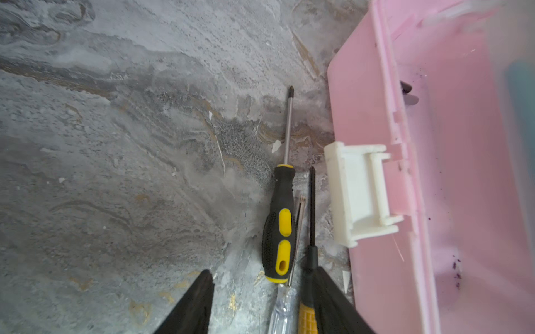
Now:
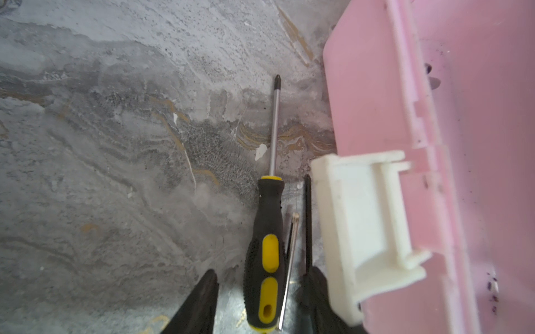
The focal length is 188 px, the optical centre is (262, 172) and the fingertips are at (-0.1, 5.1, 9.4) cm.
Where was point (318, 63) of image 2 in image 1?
[323, 79]
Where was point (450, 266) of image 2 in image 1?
[415, 223]
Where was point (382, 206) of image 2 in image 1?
[370, 182]
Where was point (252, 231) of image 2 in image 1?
[269, 208]
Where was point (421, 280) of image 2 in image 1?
[395, 232]
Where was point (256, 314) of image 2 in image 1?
[274, 267]
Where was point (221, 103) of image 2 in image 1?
[246, 105]
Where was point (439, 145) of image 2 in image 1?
[409, 142]
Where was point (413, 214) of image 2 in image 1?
[391, 190]
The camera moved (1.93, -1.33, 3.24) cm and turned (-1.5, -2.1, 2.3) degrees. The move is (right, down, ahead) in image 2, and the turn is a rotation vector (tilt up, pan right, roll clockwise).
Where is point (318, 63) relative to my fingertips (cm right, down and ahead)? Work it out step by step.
In image 1: (323, 79)
Lens distortion: small
Without the rotation = (323, 79) rotated by (1.5, 2.1, -2.3) degrees = (328, 69)
Shift in x = 328 - 318 = 10 px
Pixels from centre = 328 - 262 = 66 px
Depth = (focal length · move right - pixels from centre · move ahead) / shift = (188 · 1.93 - 66 · 3.24) / 10 = (362.84 - 213.84) / 10 = 149 / 10 = 14.9 cm
Right of the camera ≈ 4.5 cm
Down from the camera ≈ -8.1 cm
Offset = (right, down, depth) - fingertips = (4.5, -8.1, 14.9) - (-0.1, 5.1, 9.4) = (4.6, -13.2, 5.5) cm
Between the fingers? no
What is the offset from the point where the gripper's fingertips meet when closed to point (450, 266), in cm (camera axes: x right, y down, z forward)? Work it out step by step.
In image 1: (415, 223)
Lens distortion: small
Without the rotation = (415, 223) rotated by (1.5, 2.1, -2.3) degrees = (428, 213)
Shift in y = 213 - 266 = -53 px
Pixels from centre = 213 - 172 = 41 px
Depth = (focal length · move down - pixels from centre · move ahead) / shift = (188 · (-1.33) - 41 · 3.24) / (-53) = (-250.04 - 132.84) / (-53) = -382.88 / (-53) = 7.2 cm
Right of the camera ≈ 7.3 cm
Down from the camera ≈ 3.4 cm
Offset = (right, down, depth) - fingertips = (7.3, 3.4, 7.2) - (-0.1, 5.1, 9.4) = (7.4, -1.7, -2.2) cm
Between the fingers? no
